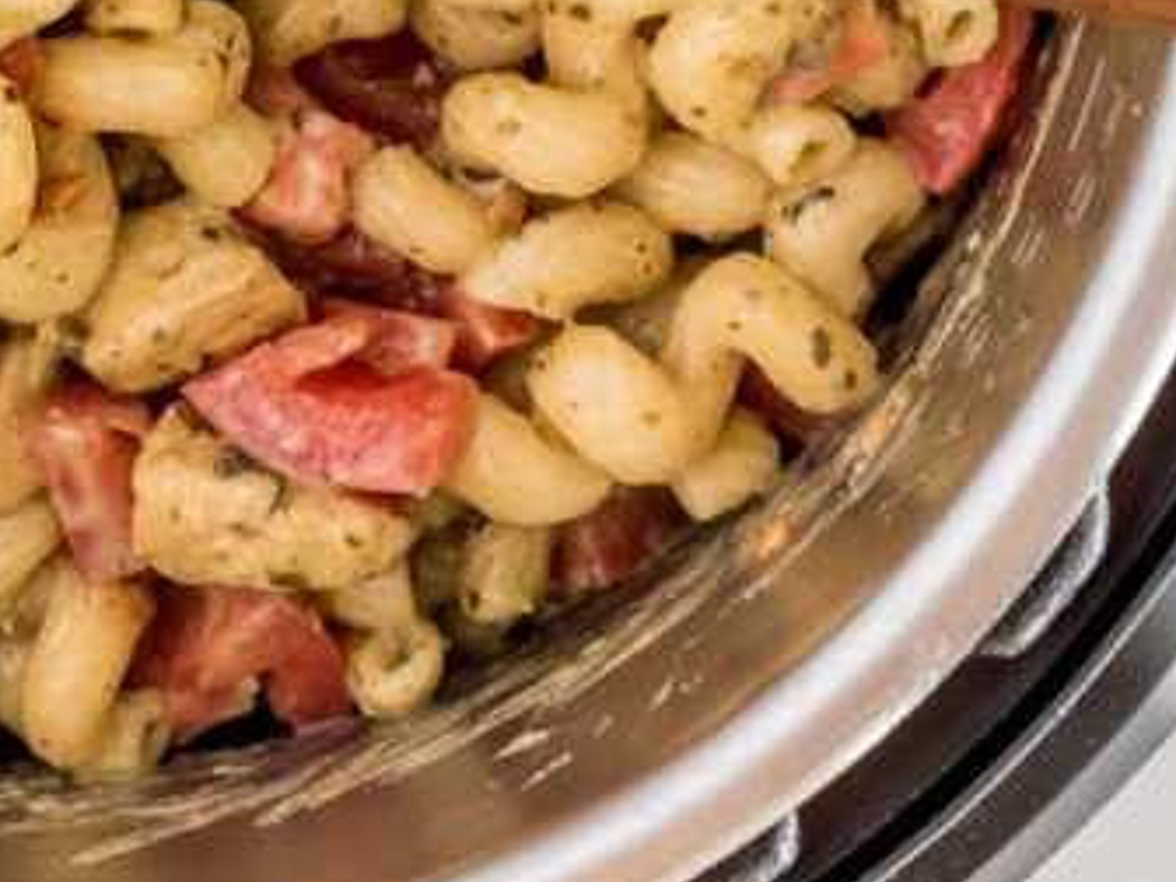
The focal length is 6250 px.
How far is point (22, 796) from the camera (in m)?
0.601
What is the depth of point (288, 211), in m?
0.603
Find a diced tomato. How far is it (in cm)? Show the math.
Pixel: (400, 288)
Endpoints: (271, 243), (540, 337)
Size in pixels = √((540 − 271)² + (337 − 243)²) = 285 px
True size ≈ 2.8 cm
Depth = focal length × true size / size in pixels = 6250 × 2.8 / 285 = 61.4 cm
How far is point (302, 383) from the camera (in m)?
0.597
